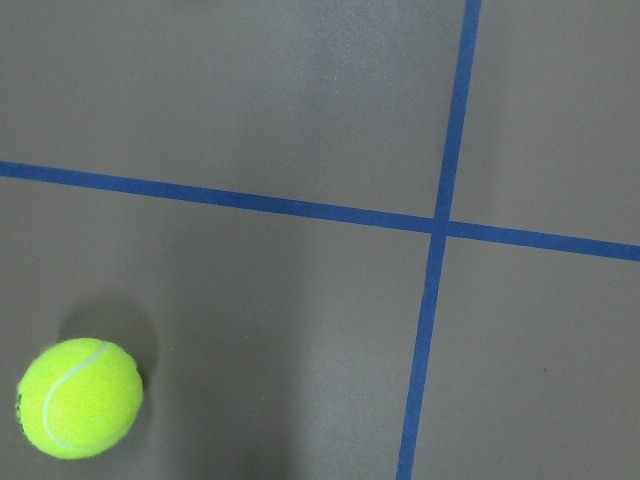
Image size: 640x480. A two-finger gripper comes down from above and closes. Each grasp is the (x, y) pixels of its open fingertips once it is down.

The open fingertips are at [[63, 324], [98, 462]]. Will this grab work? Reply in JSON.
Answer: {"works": true}

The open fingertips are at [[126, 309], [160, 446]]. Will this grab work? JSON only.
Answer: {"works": false, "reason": "slips"}

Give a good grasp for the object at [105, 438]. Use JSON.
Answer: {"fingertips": [[46, 330], [131, 452]]}

